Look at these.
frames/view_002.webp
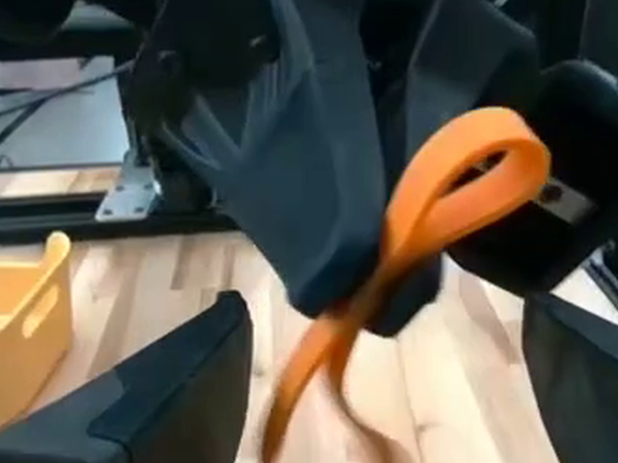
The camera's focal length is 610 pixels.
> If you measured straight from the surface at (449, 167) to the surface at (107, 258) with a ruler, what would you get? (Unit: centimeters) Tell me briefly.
About 54 centimeters, straight-line.
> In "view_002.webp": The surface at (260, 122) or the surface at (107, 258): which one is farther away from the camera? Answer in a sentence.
The surface at (107, 258) is further away.
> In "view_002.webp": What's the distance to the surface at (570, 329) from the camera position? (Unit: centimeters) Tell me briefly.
Roughly 9 centimeters from the viewpoint.
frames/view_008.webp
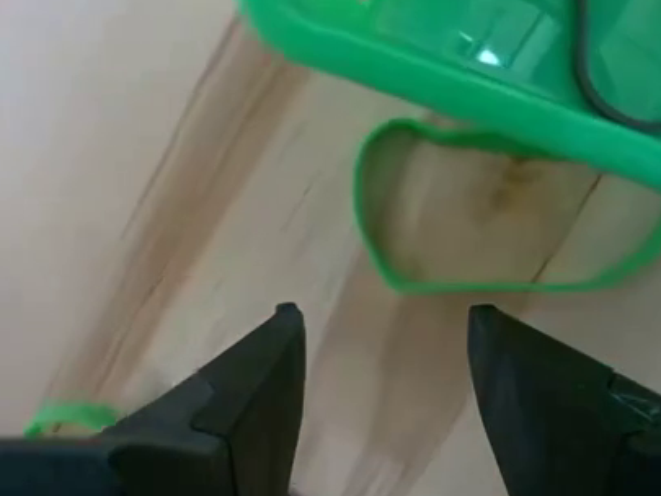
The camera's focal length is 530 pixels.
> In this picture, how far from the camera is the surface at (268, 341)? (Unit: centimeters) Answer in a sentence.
It's about 9 centimeters away.
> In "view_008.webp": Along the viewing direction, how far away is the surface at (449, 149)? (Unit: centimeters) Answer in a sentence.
It's 11 centimeters away.
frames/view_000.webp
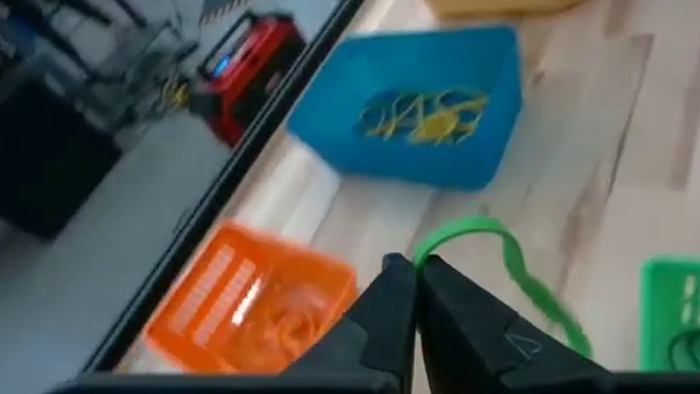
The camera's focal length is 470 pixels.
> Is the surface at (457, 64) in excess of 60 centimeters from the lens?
no
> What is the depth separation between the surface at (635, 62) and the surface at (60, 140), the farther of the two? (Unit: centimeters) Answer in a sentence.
The surface at (60, 140) is farther by 198 centimeters.
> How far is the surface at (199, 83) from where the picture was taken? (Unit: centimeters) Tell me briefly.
177 centimeters, roughly.
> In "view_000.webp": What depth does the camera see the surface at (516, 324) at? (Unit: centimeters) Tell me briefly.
7 centimeters, roughly.
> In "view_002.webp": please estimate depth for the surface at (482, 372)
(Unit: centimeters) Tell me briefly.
42 centimeters.
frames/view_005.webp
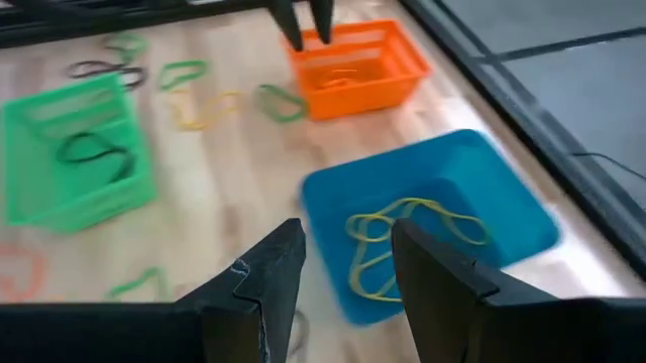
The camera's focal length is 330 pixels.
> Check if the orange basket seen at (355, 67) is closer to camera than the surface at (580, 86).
yes
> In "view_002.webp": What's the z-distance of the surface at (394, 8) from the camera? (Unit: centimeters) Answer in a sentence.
That's 14 centimeters.
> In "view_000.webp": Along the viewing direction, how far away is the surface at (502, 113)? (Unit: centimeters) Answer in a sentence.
It's 36 centimeters away.
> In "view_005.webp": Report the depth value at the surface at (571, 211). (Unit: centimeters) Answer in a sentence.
I'd say 34 centimeters.
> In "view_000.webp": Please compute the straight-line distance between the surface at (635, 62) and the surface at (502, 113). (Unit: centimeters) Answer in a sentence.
That's roughly 13 centimeters.
